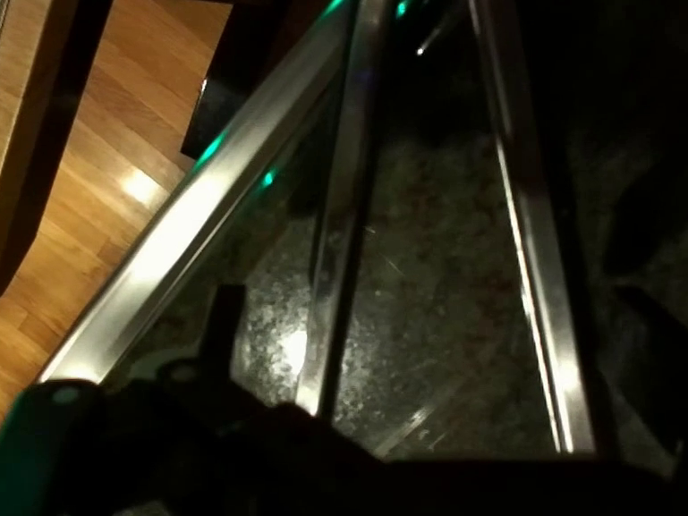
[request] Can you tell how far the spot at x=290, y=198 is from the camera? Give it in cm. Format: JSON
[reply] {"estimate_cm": 19.0}
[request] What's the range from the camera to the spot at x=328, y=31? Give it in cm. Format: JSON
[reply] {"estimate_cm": 20.8}
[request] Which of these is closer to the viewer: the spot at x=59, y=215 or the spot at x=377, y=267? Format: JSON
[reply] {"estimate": "spot at x=377, y=267"}
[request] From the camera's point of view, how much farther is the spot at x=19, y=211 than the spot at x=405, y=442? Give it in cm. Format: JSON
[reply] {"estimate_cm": 22.3}
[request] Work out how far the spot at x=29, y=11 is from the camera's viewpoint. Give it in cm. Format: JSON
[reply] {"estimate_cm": 34.2}
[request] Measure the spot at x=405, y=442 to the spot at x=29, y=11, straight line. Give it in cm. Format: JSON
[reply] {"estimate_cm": 29.9}
